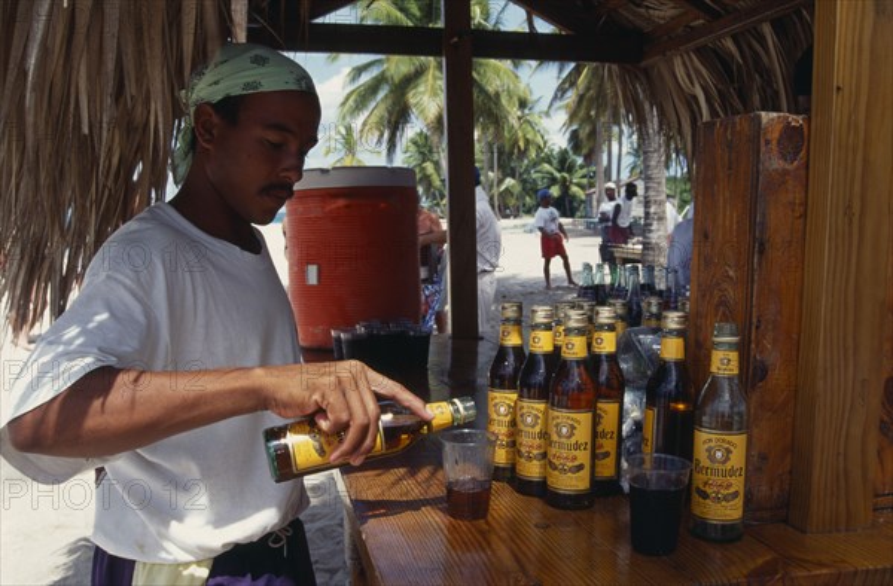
Looking at the picture, what's the actual width of the orange water cooler at pixel (351, 250)?
(A) 0.8 metres
(B) 0.4 metres
Answer: (B) 0.4 metres
Can the hand, opened 0.044 metres, get around the glass bottle on counter at pixel (721, 445)?
(A) Yes
(B) No
Answer: (B) No
Is the wooden post at pixel (753, 280) more than 0.099 metres wide, edge to edge?
(A) Yes
(B) No
Answer: (A) Yes
Along whichever side is longest, how long is the wooden post at pixel (753, 280)?
(A) 0.5 metres
(B) 0.3 metres
Answer: (A) 0.5 metres
How much does the glass bottle on counter at pixel (721, 445) measure along its longest side?
(A) 0.3 metres
(B) 0.1 metres
(C) 0.9 metres
(D) 0.5 metres
Answer: (A) 0.3 metres
Which one is more in the foreground, the orange water cooler at pixel (351, 250) or the wooden post at pixel (753, 280)?
(A) the wooden post
(B) the orange water cooler
Answer: (A) the wooden post
Please tell me the depth of the glass bottle on counter at pixel (721, 445) as seen from the camera.
(A) 1.3 metres
(B) 4.5 metres
(C) 2.4 metres
(D) 0.7 metres
Answer: (A) 1.3 metres
